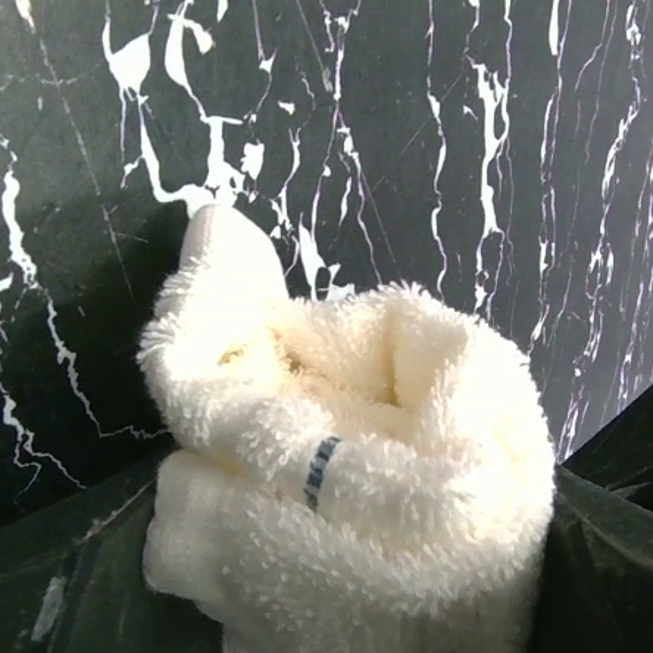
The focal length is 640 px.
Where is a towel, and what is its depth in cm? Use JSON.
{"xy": [355, 496], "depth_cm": 8.5}
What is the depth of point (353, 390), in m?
0.104
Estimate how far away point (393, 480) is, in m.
0.085
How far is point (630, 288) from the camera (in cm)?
47.0
